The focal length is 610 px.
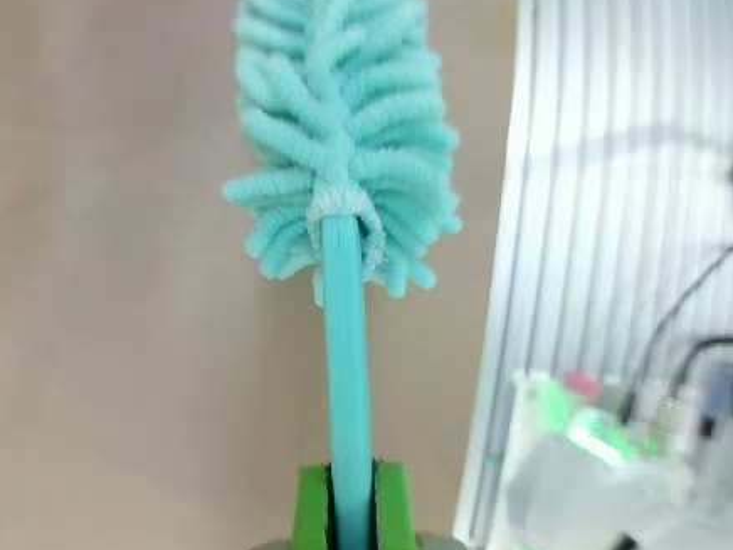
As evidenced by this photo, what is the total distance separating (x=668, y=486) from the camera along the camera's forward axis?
50.6cm

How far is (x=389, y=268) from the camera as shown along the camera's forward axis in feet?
0.541

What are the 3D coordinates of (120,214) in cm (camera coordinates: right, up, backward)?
(-16.0, 4.2, -37.6)

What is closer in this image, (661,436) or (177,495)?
(177,495)

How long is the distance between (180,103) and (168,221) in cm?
7.8

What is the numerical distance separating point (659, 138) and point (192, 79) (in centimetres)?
47.8

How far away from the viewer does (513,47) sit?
412 millimetres

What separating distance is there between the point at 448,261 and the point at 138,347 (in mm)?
217

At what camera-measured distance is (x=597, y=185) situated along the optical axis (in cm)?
58.4

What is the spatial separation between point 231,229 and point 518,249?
0.982 feet

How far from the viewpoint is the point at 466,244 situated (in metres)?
0.417

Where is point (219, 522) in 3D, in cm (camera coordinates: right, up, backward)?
(-10.4, -17.6, -40.2)

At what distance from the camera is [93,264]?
375mm

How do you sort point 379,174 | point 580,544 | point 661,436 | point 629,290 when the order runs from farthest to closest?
1. point 629,290
2. point 661,436
3. point 580,544
4. point 379,174

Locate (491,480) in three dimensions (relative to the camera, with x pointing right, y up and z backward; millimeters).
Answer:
(130, -206, -588)

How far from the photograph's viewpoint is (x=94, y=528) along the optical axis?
0.387m

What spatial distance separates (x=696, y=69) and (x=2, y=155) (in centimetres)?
68.0

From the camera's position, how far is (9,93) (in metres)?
0.355

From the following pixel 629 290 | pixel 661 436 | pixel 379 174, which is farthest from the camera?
pixel 629 290

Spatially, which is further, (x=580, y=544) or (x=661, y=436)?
(x=661, y=436)

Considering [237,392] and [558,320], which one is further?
[558,320]

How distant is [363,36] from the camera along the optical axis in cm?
14.8

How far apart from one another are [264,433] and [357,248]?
298mm
